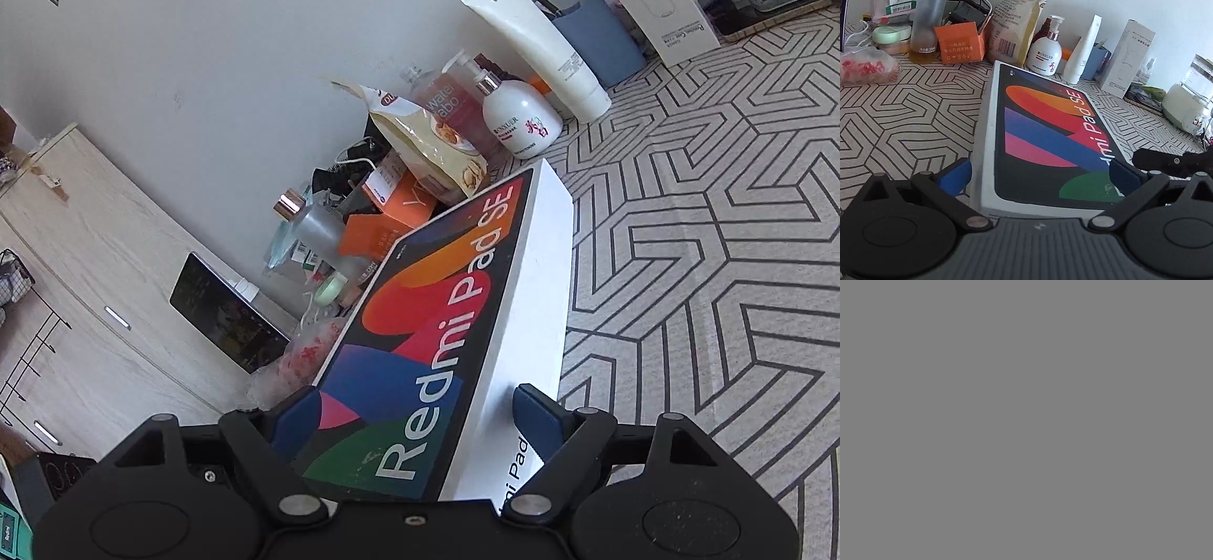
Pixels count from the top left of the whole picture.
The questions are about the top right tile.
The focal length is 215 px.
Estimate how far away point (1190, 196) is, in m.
0.063
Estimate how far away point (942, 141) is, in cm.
23.4
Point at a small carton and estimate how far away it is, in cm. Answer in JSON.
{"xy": [960, 44], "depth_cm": 36.9}
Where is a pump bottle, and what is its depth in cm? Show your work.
Position in the image: (1045, 52)
Endpoints: (1036, 40), (1062, 50)
Apparent size = sqrt((1062 - 1036)^2 + (50 - 40)^2) = 28 px
True size: about 6.6 cm
Depth = focal length * true size / apparent size = 215 * 6.6 / 28 = 50.7 cm
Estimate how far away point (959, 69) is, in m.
0.394
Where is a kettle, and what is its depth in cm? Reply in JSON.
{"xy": [1194, 98], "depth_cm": 53.0}
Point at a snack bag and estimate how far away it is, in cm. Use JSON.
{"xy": [1019, 18], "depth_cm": 38.7}
